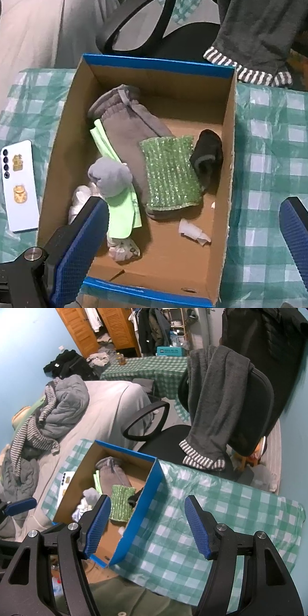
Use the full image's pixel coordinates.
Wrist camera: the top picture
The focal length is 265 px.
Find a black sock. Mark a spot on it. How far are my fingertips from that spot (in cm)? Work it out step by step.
Where the fingertips would meet: pixel (192, 197), depth ≈ 13.1 cm
Black sock: pixel (208, 157), depth ≈ 33.8 cm
Ahead = object depth - fingertip depth = 33.8 - 13.1 = 20.7 cm
Right of the fingertips ≈ 1.9 cm
Down from the fingertips ≈ 0.3 cm
Distance = √(ahead² + right² + down²) = √(20.7² + 1.9² + 0.3²) = 20.8 cm
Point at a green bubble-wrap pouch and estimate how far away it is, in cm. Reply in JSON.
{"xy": [171, 178], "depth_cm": 36.8}
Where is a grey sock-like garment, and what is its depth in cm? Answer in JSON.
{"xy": [130, 123], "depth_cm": 38.9}
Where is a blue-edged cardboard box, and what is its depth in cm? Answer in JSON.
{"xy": [229, 140], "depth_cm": 33.8}
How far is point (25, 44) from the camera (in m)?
0.80
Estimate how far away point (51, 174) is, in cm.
30.6
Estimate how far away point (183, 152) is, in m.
0.38
